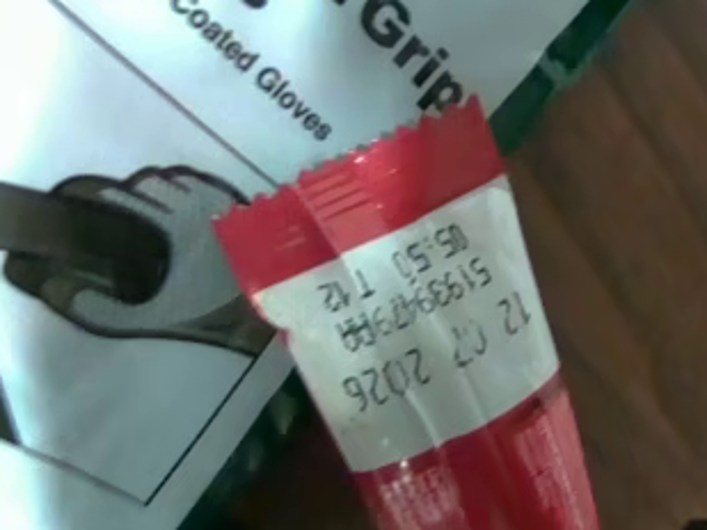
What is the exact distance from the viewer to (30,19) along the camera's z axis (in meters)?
0.077

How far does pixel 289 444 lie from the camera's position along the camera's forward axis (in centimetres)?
9.7

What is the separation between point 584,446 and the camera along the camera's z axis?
0.354ft

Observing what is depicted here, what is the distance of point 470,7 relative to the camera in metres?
0.091

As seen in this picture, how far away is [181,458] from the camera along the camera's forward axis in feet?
0.291

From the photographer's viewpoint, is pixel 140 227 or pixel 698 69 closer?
pixel 140 227

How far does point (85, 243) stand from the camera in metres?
0.081

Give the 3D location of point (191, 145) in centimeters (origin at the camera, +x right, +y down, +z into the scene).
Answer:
(-1.7, -1.3, 8.3)

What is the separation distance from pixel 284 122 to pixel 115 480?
4.5cm

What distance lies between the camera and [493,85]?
0.308 feet

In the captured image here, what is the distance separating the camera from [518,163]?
10.1 cm

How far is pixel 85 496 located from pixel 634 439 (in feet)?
0.252

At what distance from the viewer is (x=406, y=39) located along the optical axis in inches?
3.50

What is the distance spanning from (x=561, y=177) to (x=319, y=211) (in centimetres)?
4.4

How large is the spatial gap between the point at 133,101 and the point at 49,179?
0.038 feet

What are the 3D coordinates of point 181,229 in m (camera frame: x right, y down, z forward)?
(-0.018, -0.004, 0.084)

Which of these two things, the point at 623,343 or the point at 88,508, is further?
the point at 623,343

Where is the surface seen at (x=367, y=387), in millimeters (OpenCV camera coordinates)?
(2, 12, 74)

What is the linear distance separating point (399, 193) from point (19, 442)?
0.048m

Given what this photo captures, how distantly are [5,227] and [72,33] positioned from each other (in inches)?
0.79
